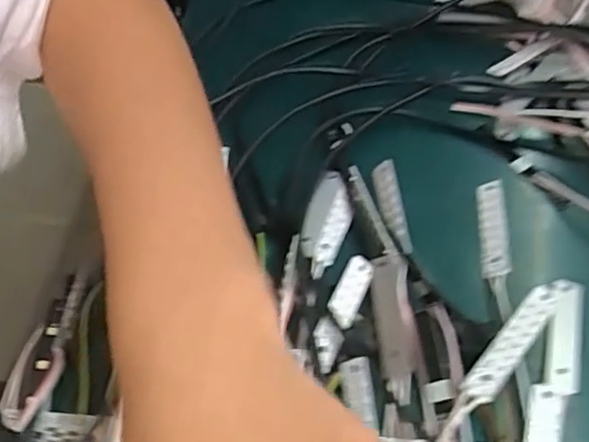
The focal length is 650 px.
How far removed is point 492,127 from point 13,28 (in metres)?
0.253

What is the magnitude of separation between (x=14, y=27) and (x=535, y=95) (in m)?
0.279

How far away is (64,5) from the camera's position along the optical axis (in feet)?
0.934

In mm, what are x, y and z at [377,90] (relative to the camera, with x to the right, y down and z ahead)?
(48, -75, 377)

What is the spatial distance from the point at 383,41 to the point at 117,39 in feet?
0.610

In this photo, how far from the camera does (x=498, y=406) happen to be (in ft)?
0.870

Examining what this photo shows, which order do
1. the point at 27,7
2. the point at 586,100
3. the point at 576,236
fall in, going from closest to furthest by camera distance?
the point at 27,7 → the point at 576,236 → the point at 586,100

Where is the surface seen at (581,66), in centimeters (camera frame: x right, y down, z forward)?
(17.6, -9.4, 39.3)

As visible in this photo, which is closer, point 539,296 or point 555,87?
point 539,296

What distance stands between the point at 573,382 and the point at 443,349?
2.23 inches

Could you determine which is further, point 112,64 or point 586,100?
point 586,100

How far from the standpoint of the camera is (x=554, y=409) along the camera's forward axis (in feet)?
0.869

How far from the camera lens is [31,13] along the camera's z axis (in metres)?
0.270

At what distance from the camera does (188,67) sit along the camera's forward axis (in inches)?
11.59

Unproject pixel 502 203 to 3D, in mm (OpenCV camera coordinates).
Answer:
(109, -9, 338)

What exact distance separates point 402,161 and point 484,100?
0.070 meters

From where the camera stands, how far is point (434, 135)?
1.227 ft

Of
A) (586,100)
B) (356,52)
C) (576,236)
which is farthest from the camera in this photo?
(356,52)

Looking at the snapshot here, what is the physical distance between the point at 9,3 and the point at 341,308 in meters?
0.183

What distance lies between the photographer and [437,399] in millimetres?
267

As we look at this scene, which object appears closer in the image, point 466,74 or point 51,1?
point 51,1

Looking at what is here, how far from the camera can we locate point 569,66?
1.297 ft

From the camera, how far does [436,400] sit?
0.267m
